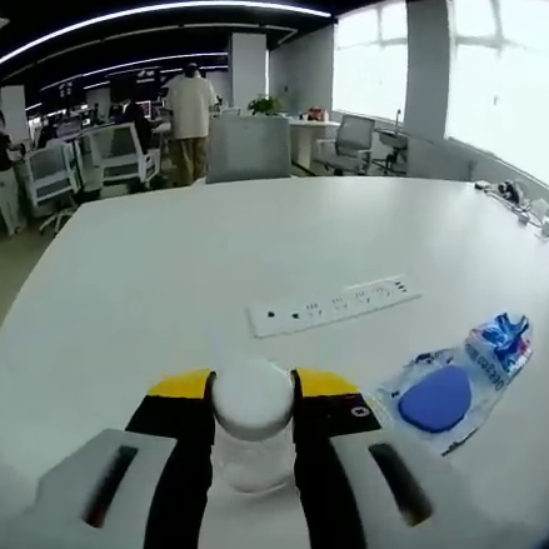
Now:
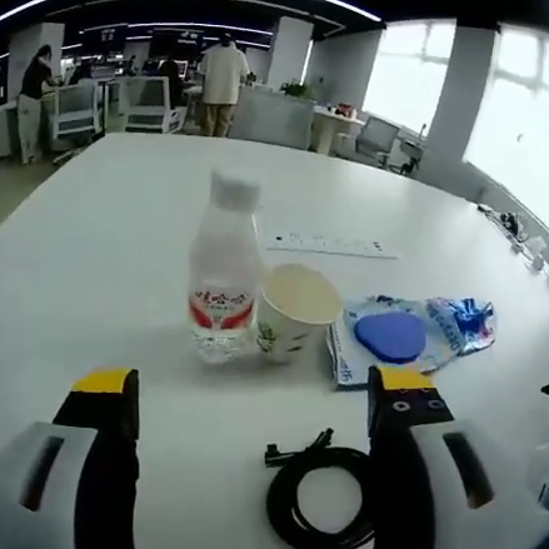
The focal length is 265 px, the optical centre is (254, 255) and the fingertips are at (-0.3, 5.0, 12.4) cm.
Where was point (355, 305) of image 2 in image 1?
[395, 381]
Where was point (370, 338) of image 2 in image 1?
[416, 413]
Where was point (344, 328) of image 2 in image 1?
[387, 412]
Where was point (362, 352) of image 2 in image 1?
[409, 432]
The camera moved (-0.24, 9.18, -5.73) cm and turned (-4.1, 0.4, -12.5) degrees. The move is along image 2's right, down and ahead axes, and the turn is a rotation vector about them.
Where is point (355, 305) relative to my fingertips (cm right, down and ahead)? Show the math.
Match in image 1: (395, 381)
Lens distortion: too large to triangulate
Depth by eye ~ 31.2 cm
Right of the camera ~ 12.8 cm
Down from the camera ~ 6.4 cm
From the fingertips = (right, down, depth) - fingertips = (12.8, 6.4, 31.2) - (-0.3, 5.0, 12.4) = (13.1, 1.4, 18.8) cm
Between the fingers? no
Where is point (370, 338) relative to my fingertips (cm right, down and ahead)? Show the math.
Match in image 1: (416, 413)
Lens distortion: too large to triangulate
Depth by eye ~ 27.2 cm
Right of the camera ~ 13.4 cm
Down from the camera ~ 9.5 cm
From the fingertips = (right, down, depth) - fingertips = (13.4, 9.5, 27.2) - (-0.3, 5.0, 12.4) = (13.7, 4.5, 14.8) cm
Between the fingers? no
